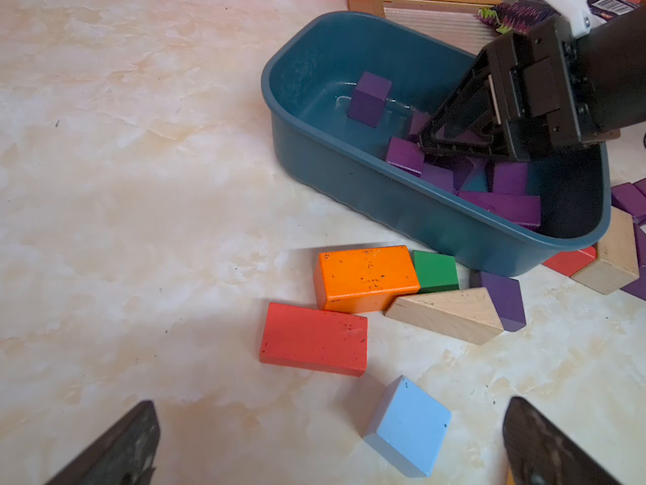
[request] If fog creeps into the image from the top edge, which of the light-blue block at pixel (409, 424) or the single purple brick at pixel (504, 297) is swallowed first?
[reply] The single purple brick
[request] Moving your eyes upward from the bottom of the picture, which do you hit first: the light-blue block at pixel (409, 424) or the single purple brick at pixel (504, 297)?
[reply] The light-blue block
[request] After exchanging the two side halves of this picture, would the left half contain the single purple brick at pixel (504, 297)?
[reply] Yes
